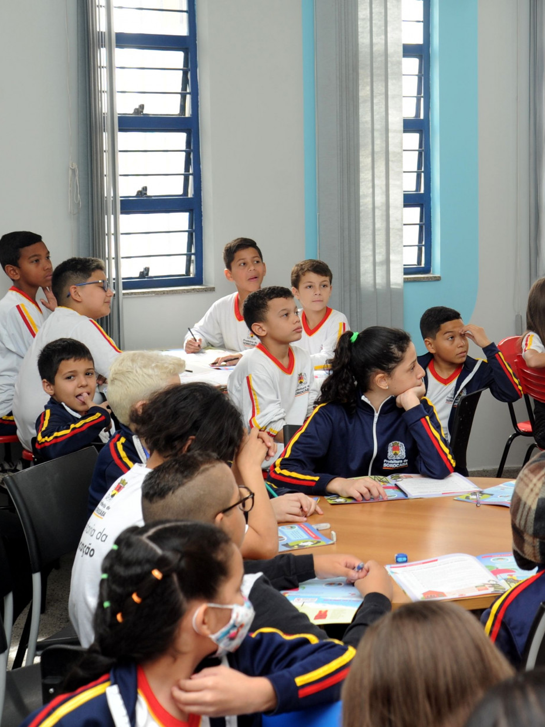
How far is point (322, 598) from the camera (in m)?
1.99
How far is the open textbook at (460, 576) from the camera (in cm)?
212.5
